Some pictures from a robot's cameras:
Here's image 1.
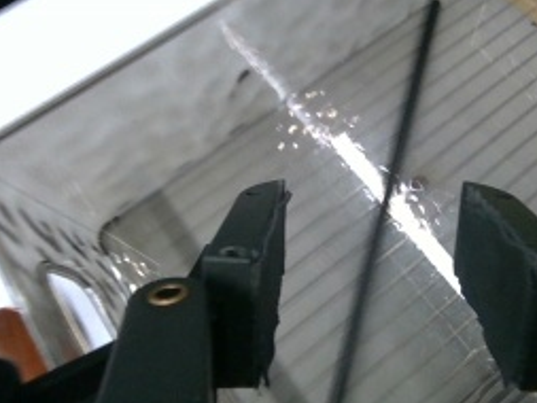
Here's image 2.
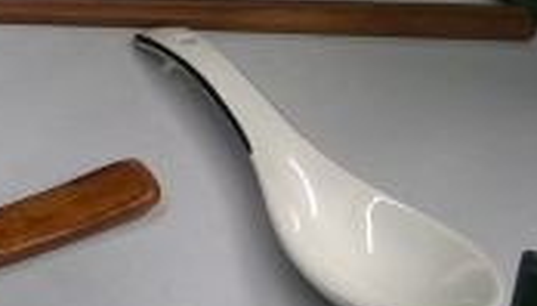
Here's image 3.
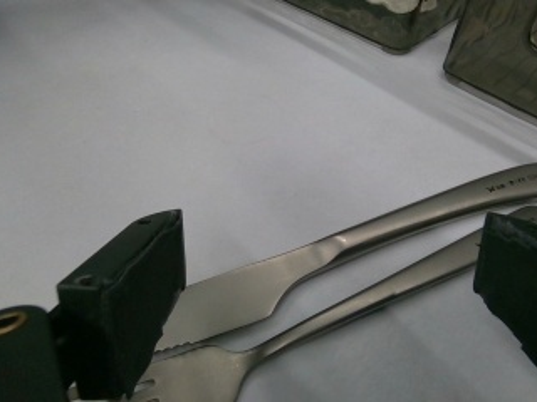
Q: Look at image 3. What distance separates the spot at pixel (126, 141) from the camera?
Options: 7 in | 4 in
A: 7 in
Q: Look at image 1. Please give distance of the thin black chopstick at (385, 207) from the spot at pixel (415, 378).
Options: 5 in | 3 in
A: 3 in
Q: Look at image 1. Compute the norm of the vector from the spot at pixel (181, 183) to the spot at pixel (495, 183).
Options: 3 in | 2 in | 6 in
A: 6 in
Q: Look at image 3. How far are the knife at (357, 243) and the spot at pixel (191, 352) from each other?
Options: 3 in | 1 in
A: 3 in
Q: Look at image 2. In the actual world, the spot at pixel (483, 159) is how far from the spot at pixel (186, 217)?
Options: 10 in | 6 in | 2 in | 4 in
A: 4 in
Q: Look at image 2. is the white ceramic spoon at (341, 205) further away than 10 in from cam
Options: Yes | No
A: No
